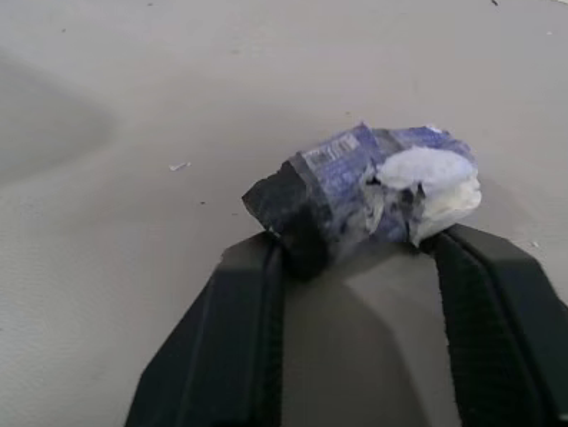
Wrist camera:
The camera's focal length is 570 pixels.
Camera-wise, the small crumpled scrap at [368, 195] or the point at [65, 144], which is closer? Closer: the small crumpled scrap at [368, 195]
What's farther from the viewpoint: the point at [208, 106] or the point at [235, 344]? The more distant is the point at [208, 106].
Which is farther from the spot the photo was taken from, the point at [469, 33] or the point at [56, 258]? The point at [469, 33] is the farther one.
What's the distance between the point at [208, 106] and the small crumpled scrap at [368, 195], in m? I'd say 0.050 metres.
